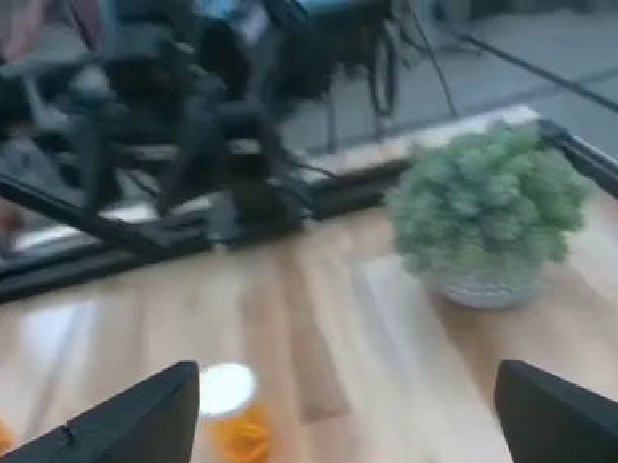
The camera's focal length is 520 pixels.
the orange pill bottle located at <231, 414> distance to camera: 33 cm
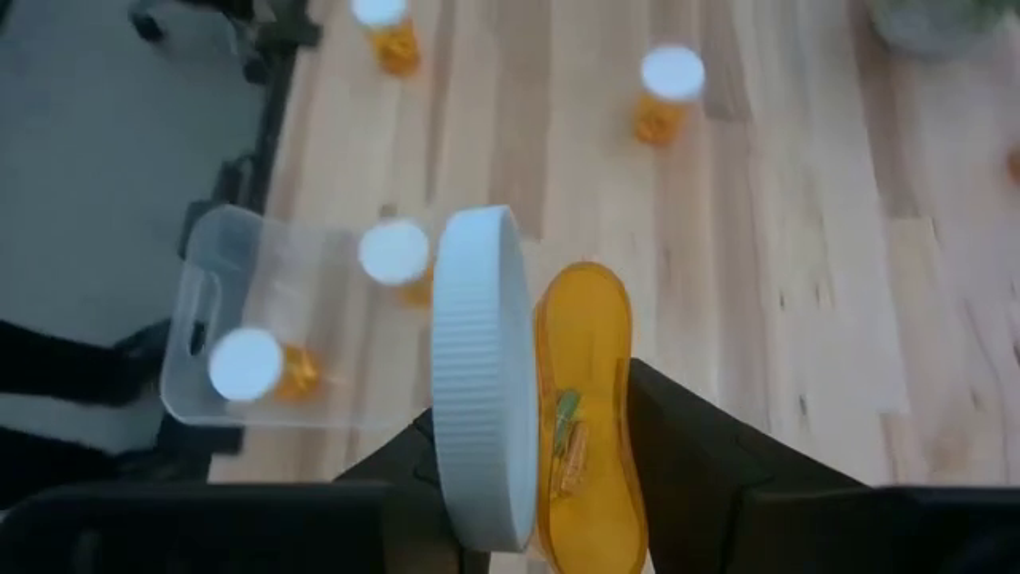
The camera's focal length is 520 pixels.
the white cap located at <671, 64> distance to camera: 37 cm
